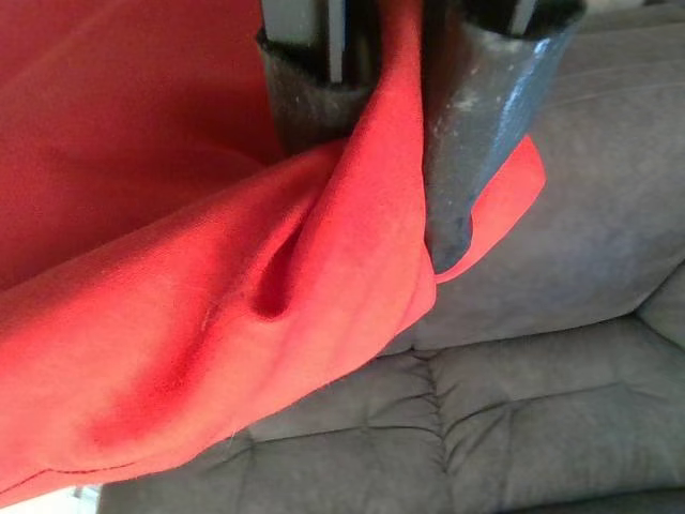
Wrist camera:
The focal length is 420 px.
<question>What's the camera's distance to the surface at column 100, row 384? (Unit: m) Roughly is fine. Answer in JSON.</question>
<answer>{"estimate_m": 0.06}</answer>
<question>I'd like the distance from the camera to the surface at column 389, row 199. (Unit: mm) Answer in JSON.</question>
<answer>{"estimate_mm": 57}</answer>
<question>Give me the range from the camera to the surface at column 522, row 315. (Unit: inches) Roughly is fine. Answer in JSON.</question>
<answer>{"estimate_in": 31}</answer>
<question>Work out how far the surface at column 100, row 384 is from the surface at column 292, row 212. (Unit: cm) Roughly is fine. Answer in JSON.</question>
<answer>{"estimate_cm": 4}</answer>
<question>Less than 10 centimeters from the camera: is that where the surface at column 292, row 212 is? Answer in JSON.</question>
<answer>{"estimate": true}</answer>
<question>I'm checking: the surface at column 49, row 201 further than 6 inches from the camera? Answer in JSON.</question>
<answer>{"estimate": false}</answer>
